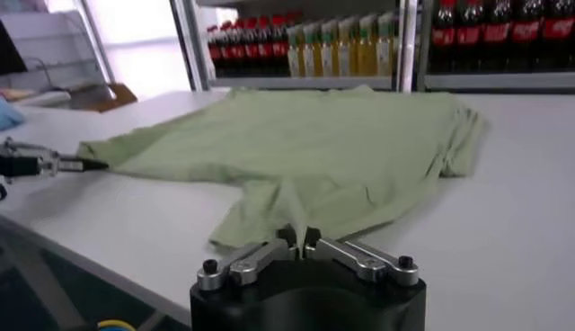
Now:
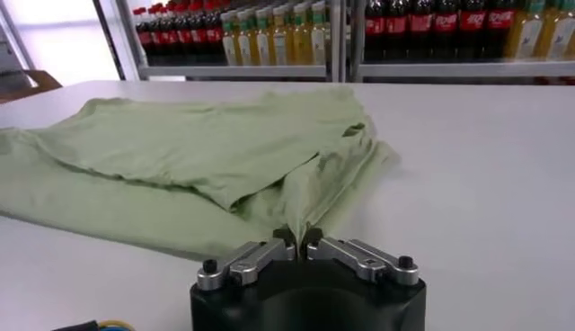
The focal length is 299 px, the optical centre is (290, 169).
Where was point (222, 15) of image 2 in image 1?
[288, 30]
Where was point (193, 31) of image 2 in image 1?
[260, 46]
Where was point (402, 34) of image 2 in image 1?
[474, 44]
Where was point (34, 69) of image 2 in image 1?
[115, 83]
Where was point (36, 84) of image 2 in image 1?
[115, 97]
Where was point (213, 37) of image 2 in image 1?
[278, 51]
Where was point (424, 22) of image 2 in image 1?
[500, 32]
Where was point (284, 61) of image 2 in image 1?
[347, 73]
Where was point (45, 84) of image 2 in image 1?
[122, 96]
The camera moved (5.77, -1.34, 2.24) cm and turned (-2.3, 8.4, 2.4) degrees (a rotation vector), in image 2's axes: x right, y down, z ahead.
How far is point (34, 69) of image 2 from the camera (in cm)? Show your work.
In image 1: (115, 83)
Lens distortion: small
Without the rotation = (115, 83) rotated by (2.3, -8.4, -2.4) degrees = (43, 69)
Shift in x = 43 - 34 = 9 px, too small to triangulate
Depth ≈ 246.0 cm
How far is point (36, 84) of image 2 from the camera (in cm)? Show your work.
In image 1: (115, 97)
Lens distortion: small
Without the rotation = (115, 97) rotated by (2.3, -8.4, -2.4) degrees = (44, 85)
Shift in x = 44 - 36 = 8 px, too small to triangulate
Depth ≈ 255.6 cm
